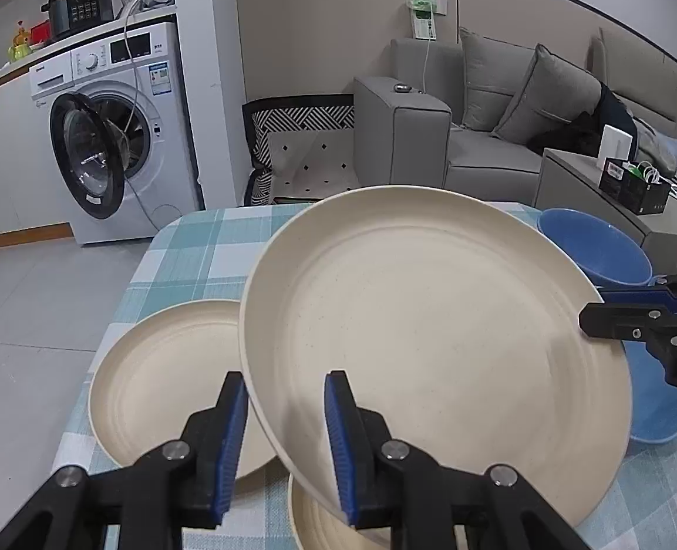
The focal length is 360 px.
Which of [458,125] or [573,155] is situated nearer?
[573,155]

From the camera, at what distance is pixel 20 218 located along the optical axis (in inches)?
49.63

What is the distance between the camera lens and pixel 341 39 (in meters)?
1.43

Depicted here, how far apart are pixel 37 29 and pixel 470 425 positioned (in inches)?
86.54

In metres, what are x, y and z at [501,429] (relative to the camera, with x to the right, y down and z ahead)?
(0.079, 0.071, 0.147)

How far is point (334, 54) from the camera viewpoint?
1472 millimetres

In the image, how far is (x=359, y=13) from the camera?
53.23 inches

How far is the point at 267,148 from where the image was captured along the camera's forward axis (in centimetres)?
170.1

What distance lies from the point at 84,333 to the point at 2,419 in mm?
403

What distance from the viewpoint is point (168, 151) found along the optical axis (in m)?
1.13

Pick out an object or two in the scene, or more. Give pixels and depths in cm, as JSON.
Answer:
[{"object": "checked tablecloth", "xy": [197, 249], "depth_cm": 47.1}, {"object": "big cream plate", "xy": [432, 332], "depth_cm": 17.3}]

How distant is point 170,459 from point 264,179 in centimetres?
171.4

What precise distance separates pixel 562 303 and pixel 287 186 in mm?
1641

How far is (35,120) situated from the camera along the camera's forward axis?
3.281 feet

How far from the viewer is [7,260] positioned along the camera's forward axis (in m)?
1.24

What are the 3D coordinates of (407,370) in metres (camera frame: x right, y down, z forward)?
(0.032, 0.043, 0.159)

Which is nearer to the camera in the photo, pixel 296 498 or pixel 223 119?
pixel 296 498

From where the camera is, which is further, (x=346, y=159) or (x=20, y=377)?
(x=346, y=159)
